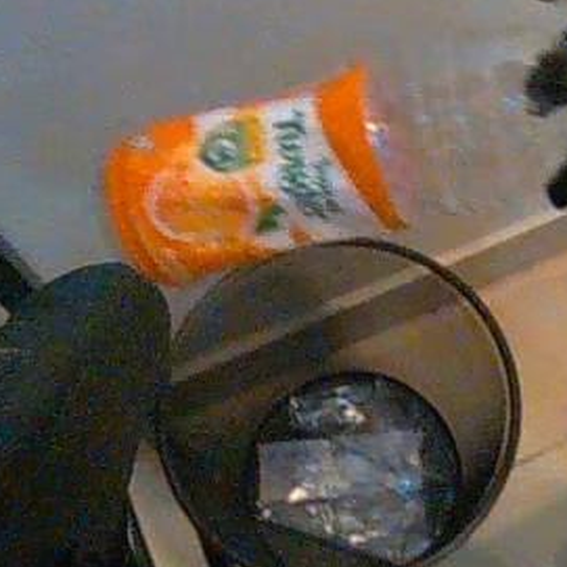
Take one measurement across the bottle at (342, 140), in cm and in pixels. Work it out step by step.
Physical size ≈ 5.0 cm
Opposite edges: (330, 78), (361, 232)
Size in the image = √((361 − 330)² + (232 − 78)²) = 157 px
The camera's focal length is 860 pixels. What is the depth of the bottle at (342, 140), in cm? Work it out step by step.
Distance = focal length × physical size ÷ size in the image = 860 × 5.0 ÷ 157 = 27.4 cm
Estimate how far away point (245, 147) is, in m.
0.275
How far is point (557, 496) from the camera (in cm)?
78.5
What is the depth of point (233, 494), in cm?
75.6
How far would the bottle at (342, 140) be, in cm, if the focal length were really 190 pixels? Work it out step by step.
Distance = focal length × physical size ÷ size in the image = 190 × 5.0 ÷ 157 = 6.1 cm
